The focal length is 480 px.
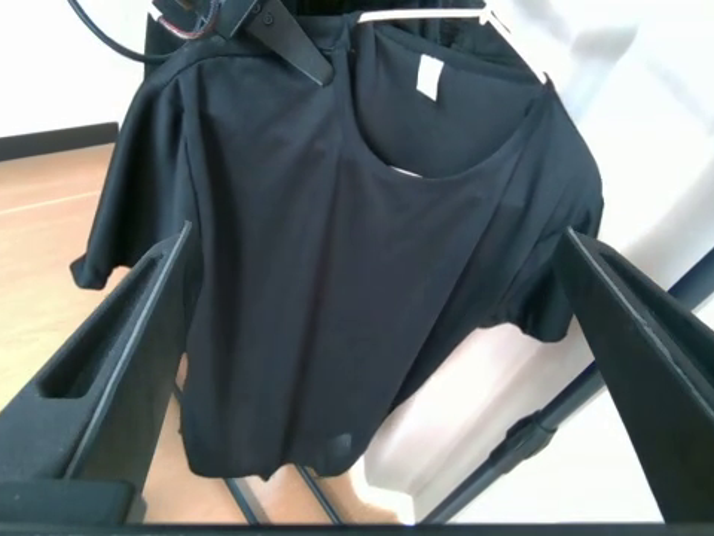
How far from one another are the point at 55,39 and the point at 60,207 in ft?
1.879

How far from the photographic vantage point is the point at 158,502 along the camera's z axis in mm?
1051

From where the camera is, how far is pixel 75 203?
1.596 metres

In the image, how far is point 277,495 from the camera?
1.143 meters

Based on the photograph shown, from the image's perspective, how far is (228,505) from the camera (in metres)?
1.094

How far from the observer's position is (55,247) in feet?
4.715

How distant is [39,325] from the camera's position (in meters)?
1.241

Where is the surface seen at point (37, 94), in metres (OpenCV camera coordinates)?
(-1.126, -0.612, 1.628)

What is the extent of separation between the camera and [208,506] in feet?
3.549

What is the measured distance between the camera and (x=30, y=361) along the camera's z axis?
1.164 meters

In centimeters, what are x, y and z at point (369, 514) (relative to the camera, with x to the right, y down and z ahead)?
(2.9, 59.9, 115.7)

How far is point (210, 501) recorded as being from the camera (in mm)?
1090

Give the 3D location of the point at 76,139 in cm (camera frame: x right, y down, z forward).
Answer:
(-107.7, -49.4, 178.2)
